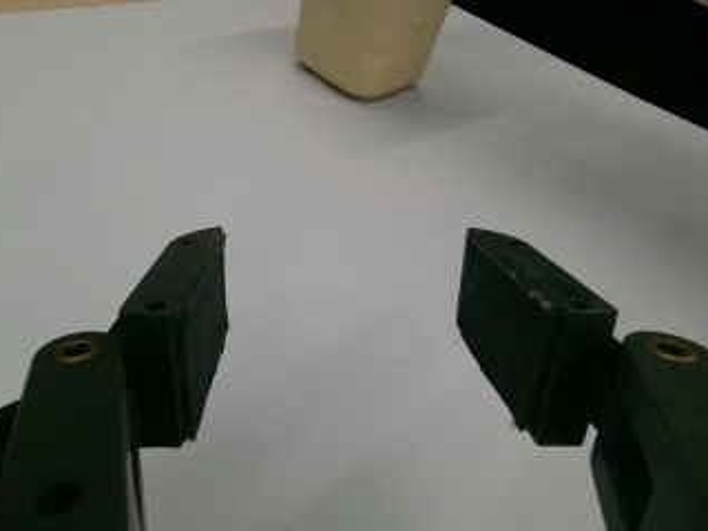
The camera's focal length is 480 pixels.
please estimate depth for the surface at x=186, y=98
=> Depth: 0.297 meters.
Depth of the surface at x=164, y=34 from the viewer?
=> About 0.354 meters from the camera.
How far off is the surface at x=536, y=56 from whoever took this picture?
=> 0.507 meters.
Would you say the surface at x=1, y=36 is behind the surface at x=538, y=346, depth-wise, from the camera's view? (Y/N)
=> Y
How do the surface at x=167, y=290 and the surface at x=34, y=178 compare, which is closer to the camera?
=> It looks like the surface at x=167, y=290 is nearer.
